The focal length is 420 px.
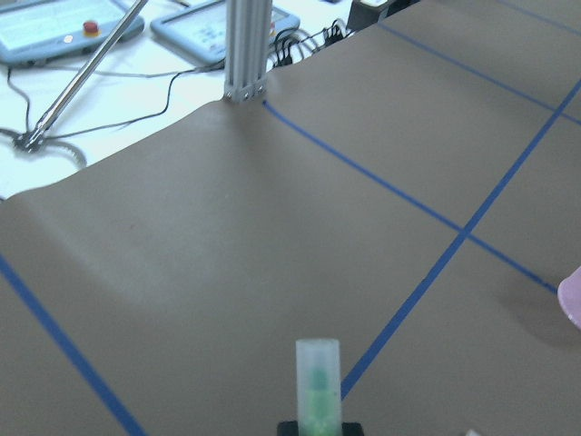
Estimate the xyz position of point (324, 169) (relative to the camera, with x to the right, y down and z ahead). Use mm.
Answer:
(47, -69, 578)

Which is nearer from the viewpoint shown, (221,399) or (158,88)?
(221,399)

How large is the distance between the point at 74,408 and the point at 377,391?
260 millimetres

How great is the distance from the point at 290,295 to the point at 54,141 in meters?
0.509

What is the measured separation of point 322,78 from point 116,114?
0.379m

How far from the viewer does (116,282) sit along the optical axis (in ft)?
1.404

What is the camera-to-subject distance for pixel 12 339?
37.8cm

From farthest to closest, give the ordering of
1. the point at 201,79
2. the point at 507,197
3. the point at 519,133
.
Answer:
1. the point at 201,79
2. the point at 519,133
3. the point at 507,197

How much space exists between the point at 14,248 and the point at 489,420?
19.54 inches

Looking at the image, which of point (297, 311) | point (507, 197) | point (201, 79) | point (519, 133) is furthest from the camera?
point (201, 79)

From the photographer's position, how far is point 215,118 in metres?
0.623

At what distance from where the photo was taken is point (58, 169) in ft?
2.184

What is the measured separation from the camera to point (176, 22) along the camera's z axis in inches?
37.97

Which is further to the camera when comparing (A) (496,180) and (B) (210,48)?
(B) (210,48)

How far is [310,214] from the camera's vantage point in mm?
519

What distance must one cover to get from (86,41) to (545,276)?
92.0cm

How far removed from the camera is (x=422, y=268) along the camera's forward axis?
48.4 cm

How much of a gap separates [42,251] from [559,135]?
0.776m

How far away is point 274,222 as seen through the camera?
19.83 inches

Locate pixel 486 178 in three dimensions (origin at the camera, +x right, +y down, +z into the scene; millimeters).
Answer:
(281, -59, 605)

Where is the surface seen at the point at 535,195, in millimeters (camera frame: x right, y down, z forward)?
(345, -34, 593)

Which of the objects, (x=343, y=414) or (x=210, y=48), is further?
(x=210, y=48)

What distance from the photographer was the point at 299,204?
0.529 metres
